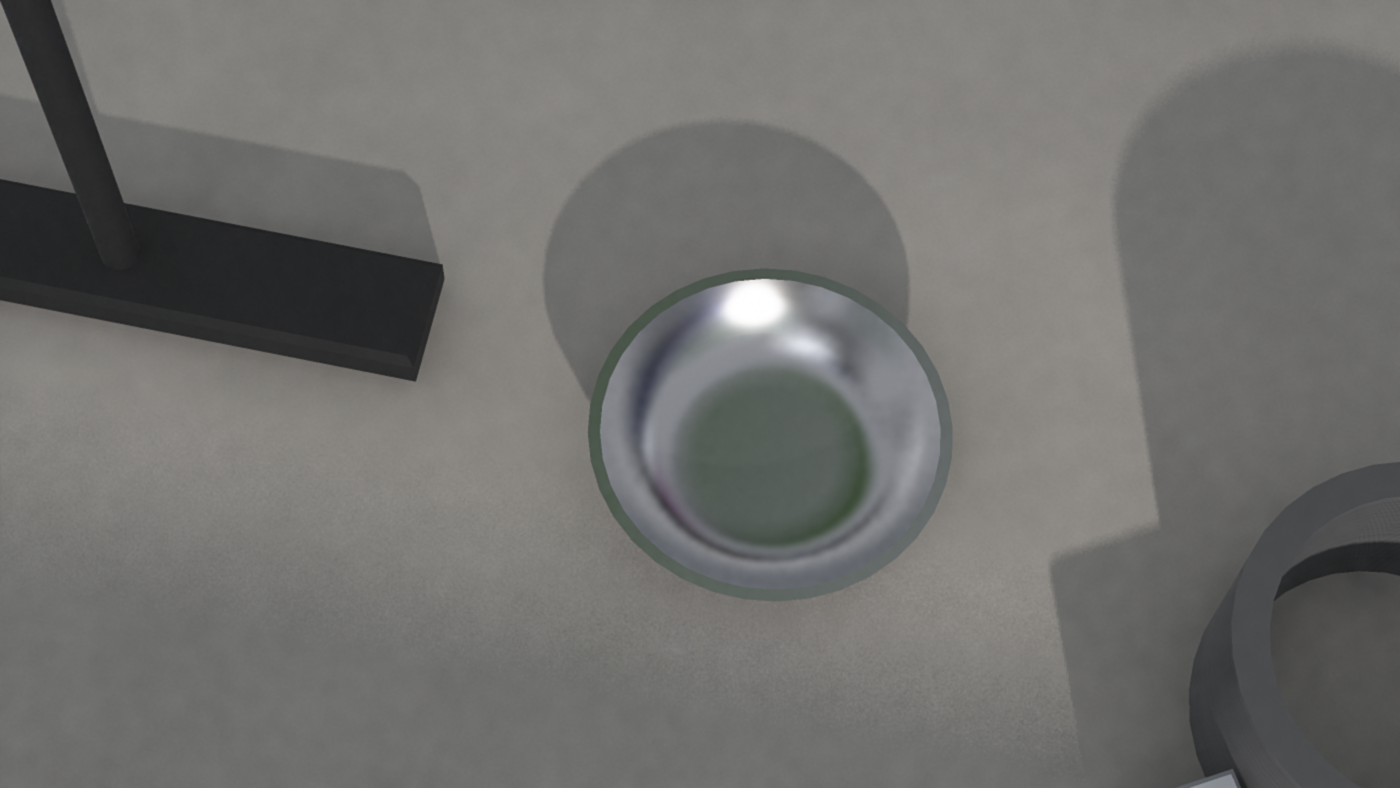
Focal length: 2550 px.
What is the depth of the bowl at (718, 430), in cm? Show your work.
Physical span ≈ 8.9 cm
Endpoints: (589, 422), (951, 447)
Apparent span = √((951 − 589)² + (447 − 422)²) = 363 px
Depth = focal length × physical span ÷ apparent span = 2550 × 8.9 ÷ 363 = 62.5 cm
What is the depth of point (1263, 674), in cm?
56.8
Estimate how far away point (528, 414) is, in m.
0.643
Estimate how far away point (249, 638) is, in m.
0.616
